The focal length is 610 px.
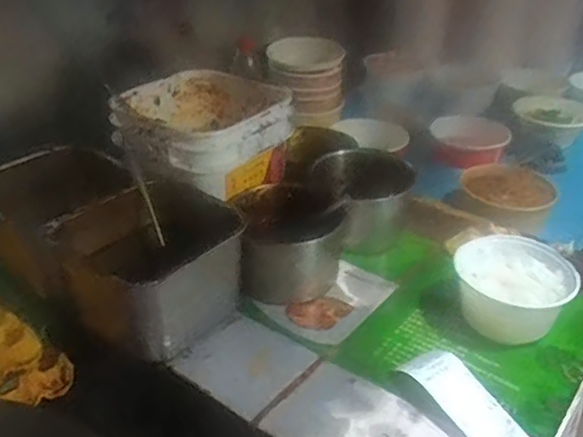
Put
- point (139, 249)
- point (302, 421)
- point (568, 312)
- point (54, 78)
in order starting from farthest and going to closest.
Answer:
point (54, 78) → point (139, 249) → point (568, 312) → point (302, 421)

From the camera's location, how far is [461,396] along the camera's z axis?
617 millimetres

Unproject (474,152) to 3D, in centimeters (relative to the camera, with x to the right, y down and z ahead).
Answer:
(39.6, -14.4, 130.6)

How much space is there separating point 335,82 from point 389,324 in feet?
2.339

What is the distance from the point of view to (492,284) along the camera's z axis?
2.296 ft

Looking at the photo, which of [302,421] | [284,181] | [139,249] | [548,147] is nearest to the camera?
[302,421]

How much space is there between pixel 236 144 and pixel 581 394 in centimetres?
50.6

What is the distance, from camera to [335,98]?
1.346 m

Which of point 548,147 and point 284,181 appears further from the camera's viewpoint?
point 548,147

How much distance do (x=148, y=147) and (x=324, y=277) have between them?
0.928 feet

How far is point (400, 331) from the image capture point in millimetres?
740

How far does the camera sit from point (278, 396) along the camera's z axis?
65.3 centimetres

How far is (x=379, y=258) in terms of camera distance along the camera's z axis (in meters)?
0.875

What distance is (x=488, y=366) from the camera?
685 millimetres

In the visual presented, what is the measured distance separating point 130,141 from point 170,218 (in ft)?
0.388

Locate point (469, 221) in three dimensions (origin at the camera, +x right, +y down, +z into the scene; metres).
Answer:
(0.288, 0.005, 0.980)

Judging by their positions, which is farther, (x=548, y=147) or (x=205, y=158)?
(x=548, y=147)

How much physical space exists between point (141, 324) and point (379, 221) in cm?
35.7

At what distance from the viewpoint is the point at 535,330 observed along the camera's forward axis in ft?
2.285

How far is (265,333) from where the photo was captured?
2.452 ft

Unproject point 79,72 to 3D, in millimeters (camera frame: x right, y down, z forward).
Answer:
(-478, -331, 1405)

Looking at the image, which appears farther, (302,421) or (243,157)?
(243,157)

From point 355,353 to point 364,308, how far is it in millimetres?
78
